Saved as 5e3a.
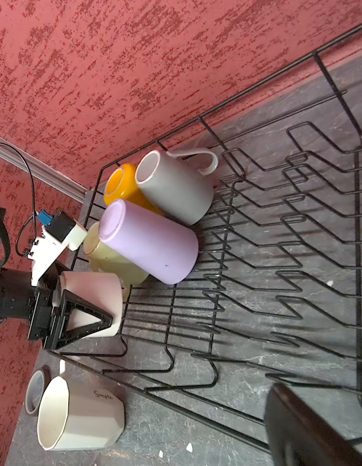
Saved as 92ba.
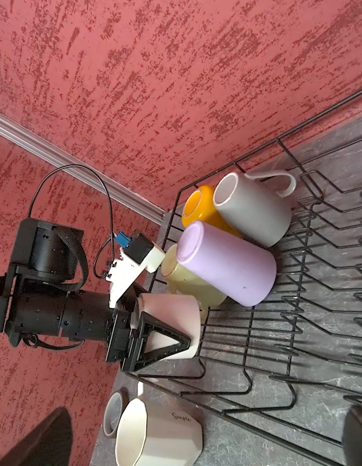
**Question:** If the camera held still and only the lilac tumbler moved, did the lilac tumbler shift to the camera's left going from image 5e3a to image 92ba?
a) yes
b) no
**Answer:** b

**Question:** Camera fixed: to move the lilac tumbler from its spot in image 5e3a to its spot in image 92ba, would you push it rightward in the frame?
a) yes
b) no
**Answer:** a

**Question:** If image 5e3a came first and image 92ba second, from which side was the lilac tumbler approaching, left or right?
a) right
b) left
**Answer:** b

